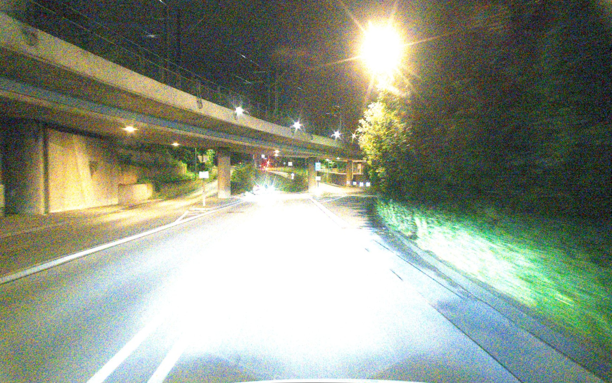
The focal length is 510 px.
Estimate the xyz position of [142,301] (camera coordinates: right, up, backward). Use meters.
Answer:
(-2.30, -1.47, -7.04)

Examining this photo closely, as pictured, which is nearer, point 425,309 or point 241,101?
point 425,309

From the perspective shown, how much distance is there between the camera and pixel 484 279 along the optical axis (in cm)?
767

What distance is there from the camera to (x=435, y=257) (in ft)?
34.2

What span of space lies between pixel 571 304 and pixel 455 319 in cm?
134

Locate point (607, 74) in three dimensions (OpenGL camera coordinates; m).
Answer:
(3.46, 1.26, -6.00)

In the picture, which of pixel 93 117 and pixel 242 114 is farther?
pixel 242 114

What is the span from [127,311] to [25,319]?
111 centimetres

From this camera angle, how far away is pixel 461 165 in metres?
11.0

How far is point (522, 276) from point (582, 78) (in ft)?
8.29

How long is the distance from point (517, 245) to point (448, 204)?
21.9 feet

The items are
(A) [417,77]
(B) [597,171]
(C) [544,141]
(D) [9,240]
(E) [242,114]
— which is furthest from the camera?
(E) [242,114]

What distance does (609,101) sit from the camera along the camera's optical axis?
5.66m

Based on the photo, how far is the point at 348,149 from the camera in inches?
3072

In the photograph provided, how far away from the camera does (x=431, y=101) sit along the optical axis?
509 inches

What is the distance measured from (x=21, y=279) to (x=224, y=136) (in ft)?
115

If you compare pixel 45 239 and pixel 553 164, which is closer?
pixel 553 164

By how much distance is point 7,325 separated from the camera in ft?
18.8

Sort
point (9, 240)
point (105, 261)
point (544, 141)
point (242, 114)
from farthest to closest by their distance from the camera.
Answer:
point (242, 114)
point (9, 240)
point (105, 261)
point (544, 141)

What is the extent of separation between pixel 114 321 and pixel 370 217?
2119 cm

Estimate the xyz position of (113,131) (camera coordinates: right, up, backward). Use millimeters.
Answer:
(-12877, 3514, -33633)

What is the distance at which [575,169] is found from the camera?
249 inches

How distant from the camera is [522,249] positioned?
7613mm
